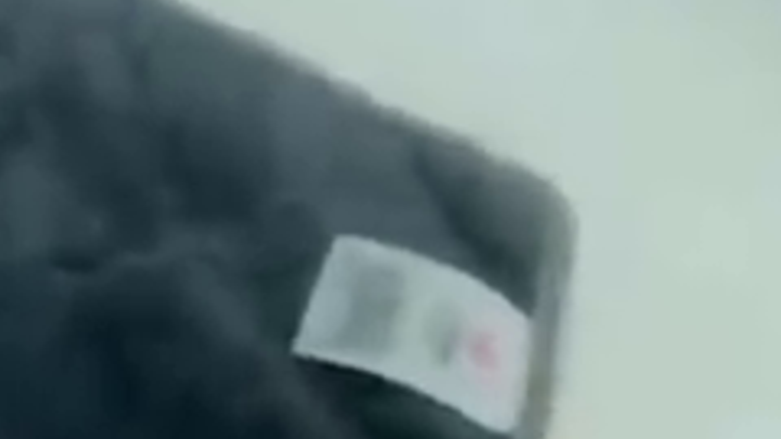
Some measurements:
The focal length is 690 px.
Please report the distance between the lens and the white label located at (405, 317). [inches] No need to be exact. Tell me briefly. The white label located at (405, 317) is at a depth of 6in.
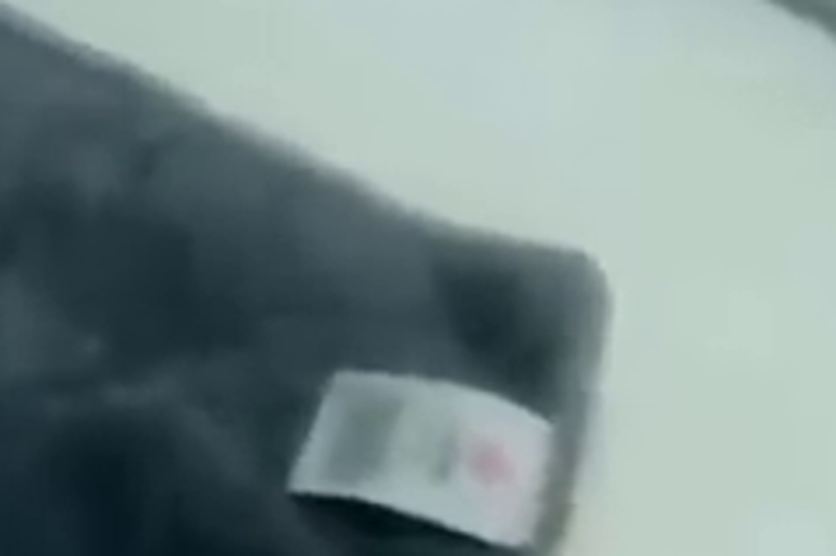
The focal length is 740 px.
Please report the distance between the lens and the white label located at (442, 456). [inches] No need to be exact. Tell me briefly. The white label located at (442, 456) is at a depth of 6in.
